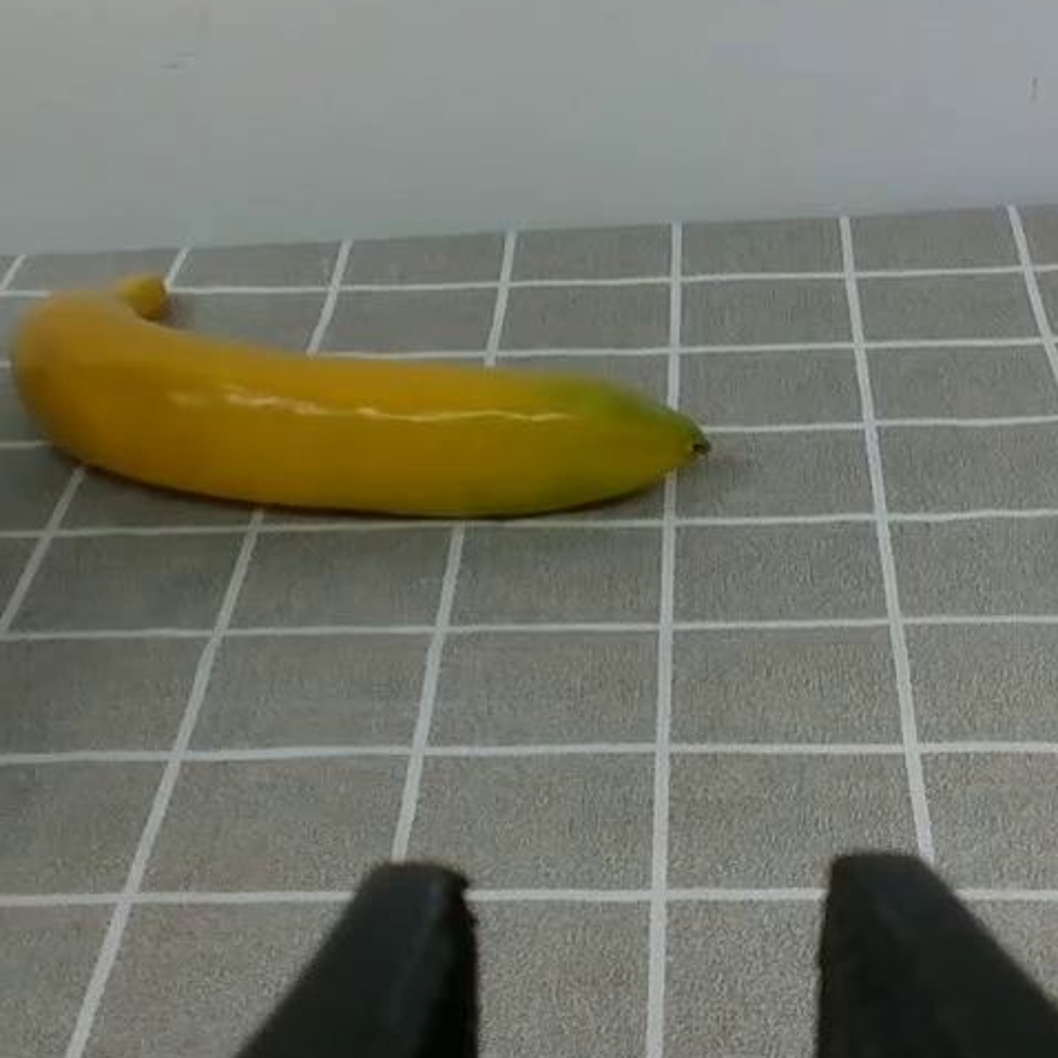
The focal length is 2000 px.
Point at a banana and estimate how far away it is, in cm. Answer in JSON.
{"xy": [222, 419], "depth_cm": 45.5}
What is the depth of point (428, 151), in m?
0.585
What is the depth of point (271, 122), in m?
0.582
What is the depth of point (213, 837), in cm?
37.0
